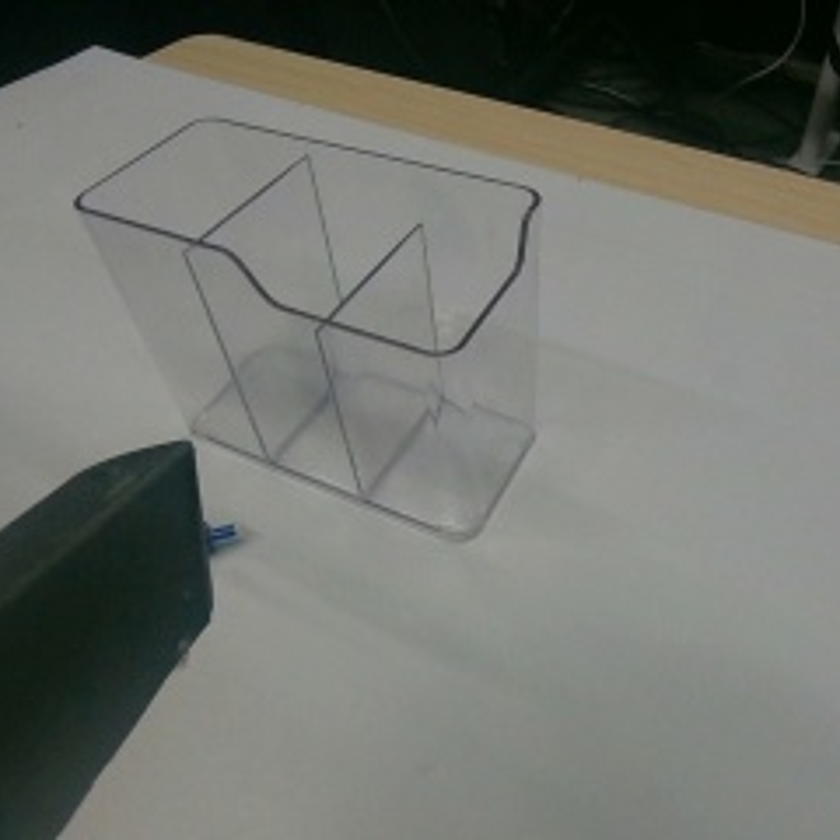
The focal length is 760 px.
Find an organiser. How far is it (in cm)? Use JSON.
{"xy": [341, 330], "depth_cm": 20.4}
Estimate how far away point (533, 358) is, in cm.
25.6
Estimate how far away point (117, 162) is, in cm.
44.6
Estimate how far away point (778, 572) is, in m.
0.25
